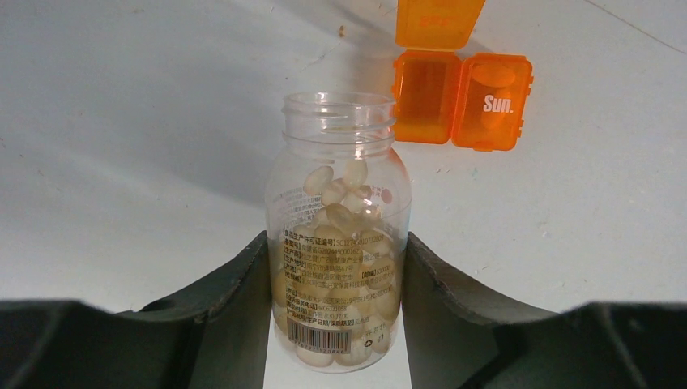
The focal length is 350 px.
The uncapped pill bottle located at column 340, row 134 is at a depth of 9.9 centimetres.
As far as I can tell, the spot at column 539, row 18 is 15.4 centimetres from the camera.
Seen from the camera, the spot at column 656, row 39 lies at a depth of 15.1 centimetres.
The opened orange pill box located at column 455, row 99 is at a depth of 15.1 centimetres.
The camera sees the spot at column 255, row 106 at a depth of 18.7 centimetres.
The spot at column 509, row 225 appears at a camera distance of 18.9 centimetres.
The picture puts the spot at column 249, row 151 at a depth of 19.7 centimetres.
